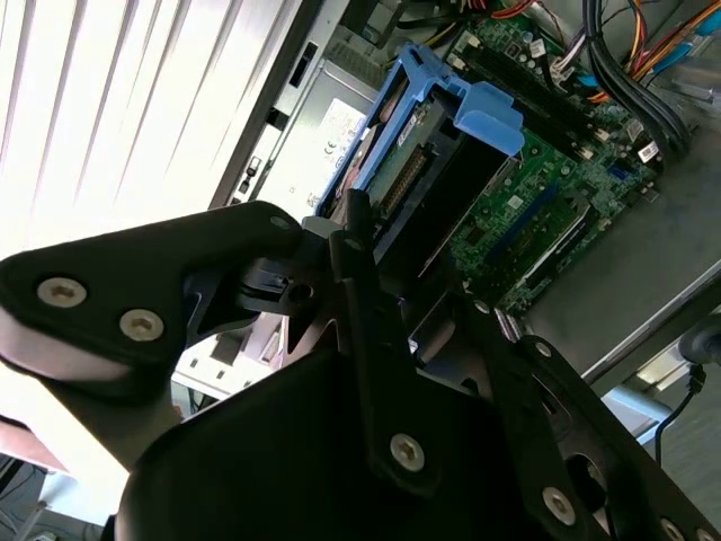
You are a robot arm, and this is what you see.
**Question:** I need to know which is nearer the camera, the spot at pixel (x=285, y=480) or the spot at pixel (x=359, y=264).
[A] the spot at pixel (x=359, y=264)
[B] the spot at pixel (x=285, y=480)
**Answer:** B

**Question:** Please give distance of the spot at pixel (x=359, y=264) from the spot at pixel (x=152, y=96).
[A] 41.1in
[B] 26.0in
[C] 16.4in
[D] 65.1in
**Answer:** C

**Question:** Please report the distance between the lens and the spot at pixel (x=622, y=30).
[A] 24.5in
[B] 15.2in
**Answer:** B

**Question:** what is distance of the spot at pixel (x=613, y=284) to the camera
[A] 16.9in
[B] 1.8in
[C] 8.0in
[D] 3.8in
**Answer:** A

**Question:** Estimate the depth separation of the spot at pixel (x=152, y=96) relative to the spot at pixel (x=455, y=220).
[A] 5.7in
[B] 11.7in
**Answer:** B

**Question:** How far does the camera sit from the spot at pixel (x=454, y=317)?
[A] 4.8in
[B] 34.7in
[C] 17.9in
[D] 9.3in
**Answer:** A

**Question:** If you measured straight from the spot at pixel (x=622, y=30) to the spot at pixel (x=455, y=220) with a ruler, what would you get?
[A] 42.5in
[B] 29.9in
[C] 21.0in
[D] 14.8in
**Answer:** D

